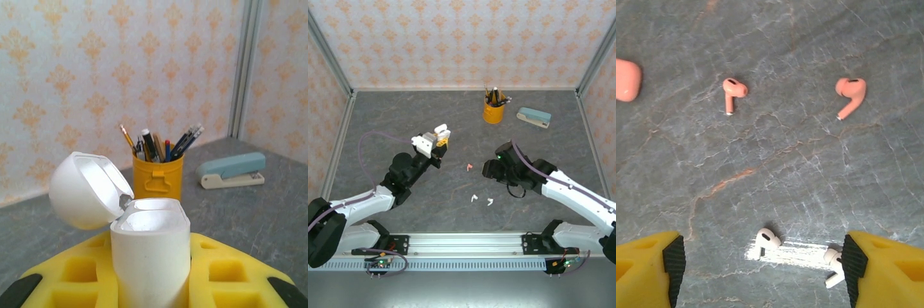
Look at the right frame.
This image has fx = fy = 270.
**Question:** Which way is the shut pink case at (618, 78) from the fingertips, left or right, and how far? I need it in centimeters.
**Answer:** For the shut pink case at (618, 78): 15.8 centimeters to the left.

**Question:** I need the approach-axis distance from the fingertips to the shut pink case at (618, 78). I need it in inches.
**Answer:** 8.8 inches or so.

